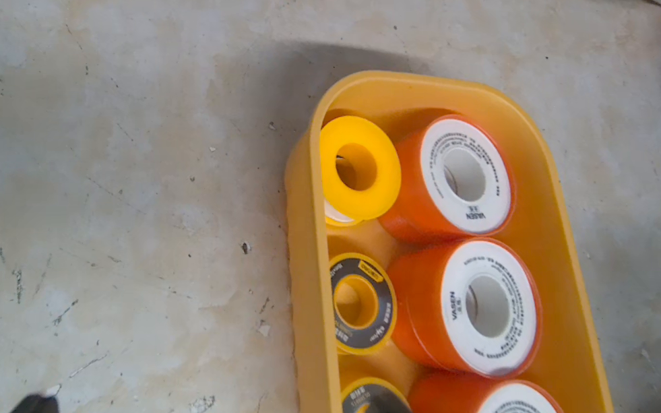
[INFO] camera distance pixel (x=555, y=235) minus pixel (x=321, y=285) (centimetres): 7.6
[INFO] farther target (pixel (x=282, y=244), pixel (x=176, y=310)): pixel (x=282, y=244)
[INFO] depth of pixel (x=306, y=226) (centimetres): 25.2
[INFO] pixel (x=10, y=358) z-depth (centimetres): 20.6
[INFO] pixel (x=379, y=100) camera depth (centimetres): 28.9
